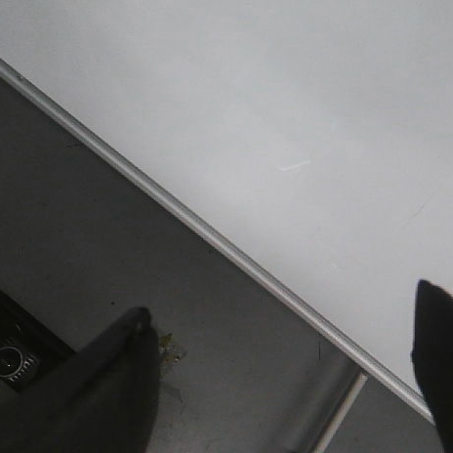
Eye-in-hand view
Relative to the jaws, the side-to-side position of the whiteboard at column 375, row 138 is 65 millimetres to the right.
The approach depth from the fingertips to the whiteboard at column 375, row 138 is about 250 millimetres.
